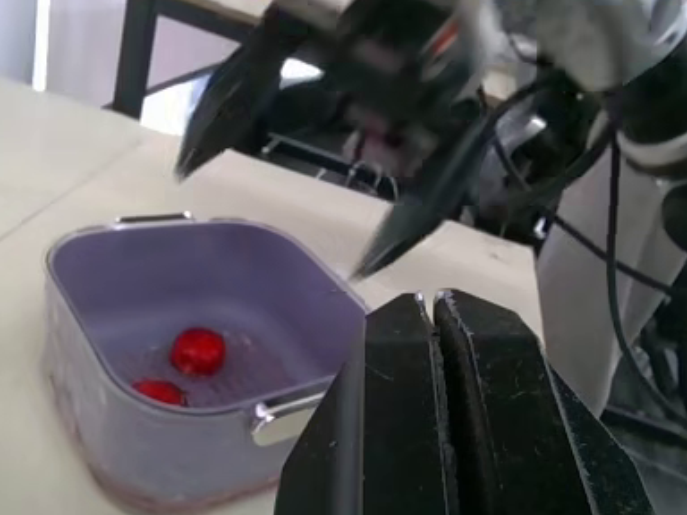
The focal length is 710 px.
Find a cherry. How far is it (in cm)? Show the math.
Pixel: (199, 347)
Edge pixels: (170, 352), (224, 352)
Size in pixels = 224 − 170 = 54 px
True size ≈ 2.9 cm
Distance = focal length × true size ÷ size in pixels = 710 × 2.9 ÷ 54 = 38.1 cm
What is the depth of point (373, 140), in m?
0.273
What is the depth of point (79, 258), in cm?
36.0
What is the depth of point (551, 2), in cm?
28.0
